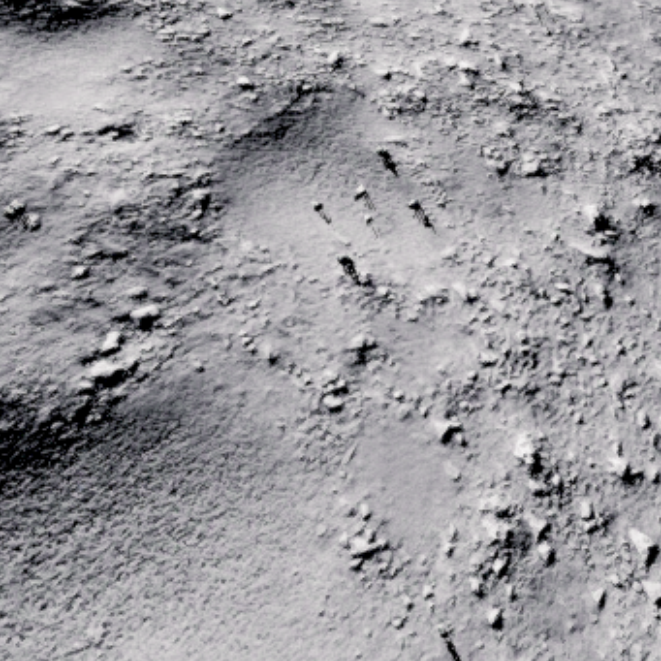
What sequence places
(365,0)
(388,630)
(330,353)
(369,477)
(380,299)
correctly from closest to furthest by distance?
1. (388,630)
2. (369,477)
3. (330,353)
4. (380,299)
5. (365,0)

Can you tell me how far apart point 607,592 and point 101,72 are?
2510 mm

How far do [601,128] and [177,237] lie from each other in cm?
243

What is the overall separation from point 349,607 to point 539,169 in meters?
2.09

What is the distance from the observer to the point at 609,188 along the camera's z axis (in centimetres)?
295

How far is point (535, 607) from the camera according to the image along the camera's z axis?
1816 mm

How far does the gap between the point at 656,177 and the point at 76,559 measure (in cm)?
308

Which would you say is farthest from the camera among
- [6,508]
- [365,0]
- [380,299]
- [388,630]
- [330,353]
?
[365,0]

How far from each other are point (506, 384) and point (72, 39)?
2.20 m

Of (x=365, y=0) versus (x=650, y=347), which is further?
(x=365, y=0)

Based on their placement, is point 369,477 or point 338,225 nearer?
point 369,477

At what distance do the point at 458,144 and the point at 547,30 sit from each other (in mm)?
1644

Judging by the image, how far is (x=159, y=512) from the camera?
165 cm

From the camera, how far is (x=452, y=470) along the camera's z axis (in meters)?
1.94

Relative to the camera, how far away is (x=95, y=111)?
227 cm

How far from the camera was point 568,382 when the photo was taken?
2.25 metres

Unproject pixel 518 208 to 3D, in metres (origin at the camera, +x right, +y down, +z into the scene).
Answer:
(0.82, -0.54, 2.66)

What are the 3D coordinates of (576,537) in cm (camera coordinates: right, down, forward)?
(73, 59, 196)

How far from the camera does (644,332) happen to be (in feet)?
8.21

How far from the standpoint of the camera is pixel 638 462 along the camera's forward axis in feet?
7.11

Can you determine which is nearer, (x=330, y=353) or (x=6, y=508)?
(x=6, y=508)

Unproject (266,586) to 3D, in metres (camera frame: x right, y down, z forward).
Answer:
(-0.15, 0.60, 1.63)

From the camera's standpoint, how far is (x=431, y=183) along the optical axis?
2563 millimetres
